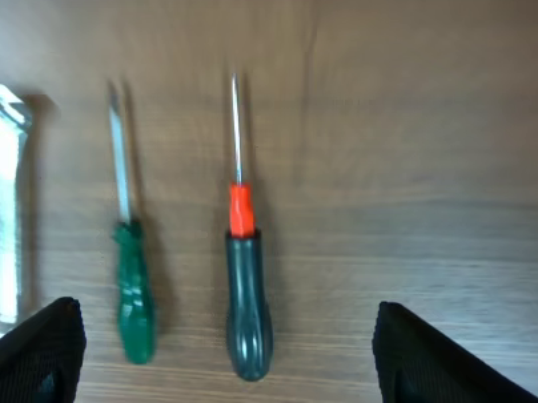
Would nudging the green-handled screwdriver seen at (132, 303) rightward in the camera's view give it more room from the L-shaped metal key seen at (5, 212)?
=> yes
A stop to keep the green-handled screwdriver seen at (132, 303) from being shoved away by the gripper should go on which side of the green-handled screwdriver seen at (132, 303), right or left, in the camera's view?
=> left
